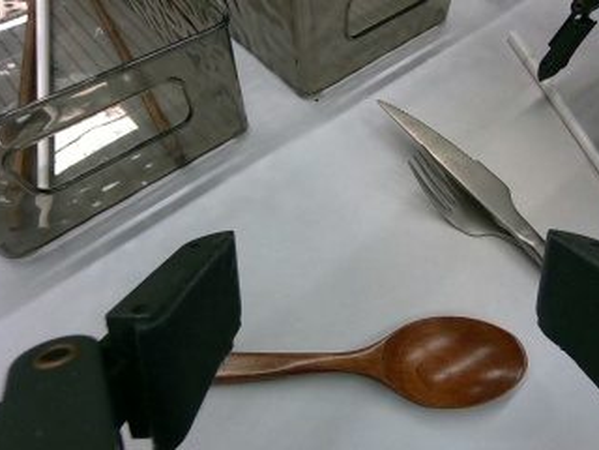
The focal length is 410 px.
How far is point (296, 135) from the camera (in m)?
0.264
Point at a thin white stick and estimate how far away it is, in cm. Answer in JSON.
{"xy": [519, 45], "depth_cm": 32.0}
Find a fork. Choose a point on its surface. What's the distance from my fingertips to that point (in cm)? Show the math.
Where the fingertips would meet: at (392, 252), depth ~ 11.4 cm
Fork: at (461, 210), depth ~ 23.8 cm
Ahead = object depth - fingertip depth = 23.8 - 11.4 = 12.4 cm
Right of the fingertips ~ 5.1 cm
Down from the fingertips ~ -1.6 cm
Straight-line distance = sqrt(ahead**2 + right**2 + down**2) = sqrt(12.4**2 + 5.1**2 + (-1.6)**2) = 13.5 cm
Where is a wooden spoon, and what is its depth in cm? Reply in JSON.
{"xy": [450, 360], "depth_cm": 18.8}
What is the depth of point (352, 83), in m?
0.290
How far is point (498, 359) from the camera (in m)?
0.186
